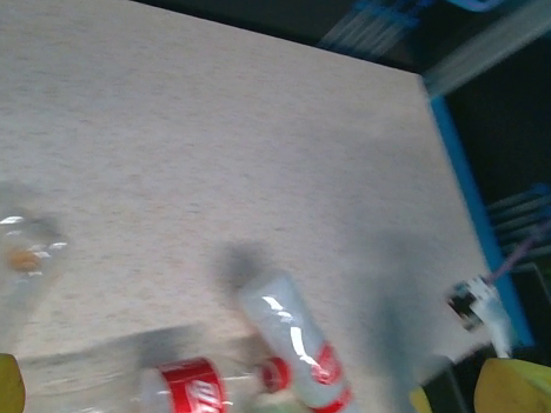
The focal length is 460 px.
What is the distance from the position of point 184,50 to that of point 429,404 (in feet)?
1.523

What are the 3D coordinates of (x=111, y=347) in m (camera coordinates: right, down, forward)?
(-0.137, 0.118, 0.369)

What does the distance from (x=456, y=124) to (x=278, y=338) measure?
615 mm

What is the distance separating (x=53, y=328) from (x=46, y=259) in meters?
0.057

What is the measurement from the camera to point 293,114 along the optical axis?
0.611 m

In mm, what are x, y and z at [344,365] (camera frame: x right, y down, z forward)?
(75, 175, 507)

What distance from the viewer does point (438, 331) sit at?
0.619 m

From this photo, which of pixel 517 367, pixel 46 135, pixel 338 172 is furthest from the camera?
pixel 338 172

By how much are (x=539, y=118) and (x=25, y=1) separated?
739 mm

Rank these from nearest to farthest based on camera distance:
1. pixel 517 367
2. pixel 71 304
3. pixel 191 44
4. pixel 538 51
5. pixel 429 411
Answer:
pixel 517 367, pixel 71 304, pixel 429 411, pixel 191 44, pixel 538 51

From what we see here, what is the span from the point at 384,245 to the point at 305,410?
0.251 m

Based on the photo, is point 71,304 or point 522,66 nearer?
point 71,304

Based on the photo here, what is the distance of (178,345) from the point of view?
0.404m

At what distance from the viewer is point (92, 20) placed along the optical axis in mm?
477

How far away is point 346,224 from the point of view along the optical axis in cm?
59.3

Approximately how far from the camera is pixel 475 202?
0.805 m

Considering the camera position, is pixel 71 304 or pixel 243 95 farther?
pixel 243 95

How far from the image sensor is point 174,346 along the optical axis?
1.321ft

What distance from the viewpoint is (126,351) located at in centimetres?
37.6

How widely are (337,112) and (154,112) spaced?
287mm

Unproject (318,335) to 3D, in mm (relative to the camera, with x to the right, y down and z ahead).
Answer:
(40, 121, 430)

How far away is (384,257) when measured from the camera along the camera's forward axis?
2.006 ft

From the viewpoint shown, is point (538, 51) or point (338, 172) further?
point (538, 51)
